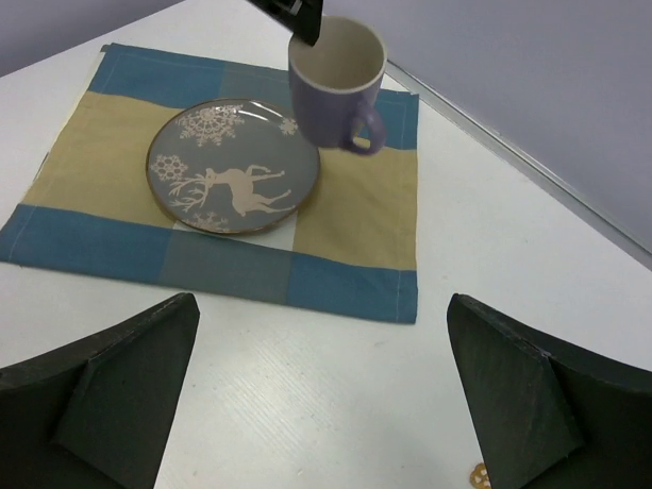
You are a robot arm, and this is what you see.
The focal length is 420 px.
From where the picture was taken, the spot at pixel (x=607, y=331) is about 0.49 m away.
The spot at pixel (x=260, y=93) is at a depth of 0.60 m.
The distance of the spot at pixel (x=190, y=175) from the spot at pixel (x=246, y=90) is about 0.17 m.
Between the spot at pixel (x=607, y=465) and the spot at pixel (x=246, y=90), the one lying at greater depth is the spot at pixel (x=246, y=90).
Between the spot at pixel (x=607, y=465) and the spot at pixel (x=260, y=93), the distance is 0.61 m.
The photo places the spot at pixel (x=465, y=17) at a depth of 0.55 m.
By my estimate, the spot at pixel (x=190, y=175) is 0.52 m from the camera.
